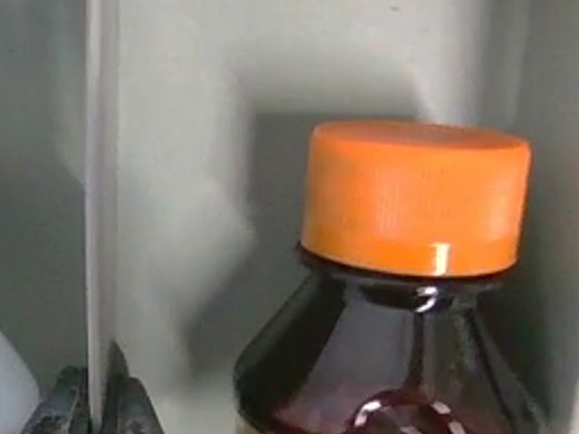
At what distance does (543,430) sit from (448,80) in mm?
54

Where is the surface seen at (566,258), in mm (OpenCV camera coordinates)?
(38, 6, 130)

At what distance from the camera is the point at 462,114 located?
14.5 cm

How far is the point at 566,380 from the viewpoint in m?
0.13

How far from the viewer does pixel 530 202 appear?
0.459 ft

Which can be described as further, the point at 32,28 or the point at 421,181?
the point at 32,28

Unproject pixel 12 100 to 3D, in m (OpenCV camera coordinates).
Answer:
(-0.043, -0.018, 0.136)

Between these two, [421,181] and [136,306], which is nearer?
[421,181]

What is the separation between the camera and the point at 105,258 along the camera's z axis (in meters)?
0.13

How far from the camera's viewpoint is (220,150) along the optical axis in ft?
0.47

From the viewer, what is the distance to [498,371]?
119 millimetres

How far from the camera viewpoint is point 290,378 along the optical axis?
0.12m

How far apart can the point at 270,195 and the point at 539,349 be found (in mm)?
47

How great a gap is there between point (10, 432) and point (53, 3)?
6.5 cm

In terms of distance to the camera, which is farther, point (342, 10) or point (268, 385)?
point (342, 10)

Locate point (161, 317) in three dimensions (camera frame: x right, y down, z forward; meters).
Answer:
(-0.022, 0.017, 0.149)

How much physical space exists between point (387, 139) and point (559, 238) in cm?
3.4

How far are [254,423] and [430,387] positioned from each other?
0.91 inches

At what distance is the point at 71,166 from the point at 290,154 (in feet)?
0.12

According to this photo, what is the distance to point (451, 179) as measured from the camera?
0.11 meters

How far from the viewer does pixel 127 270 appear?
0.480 feet
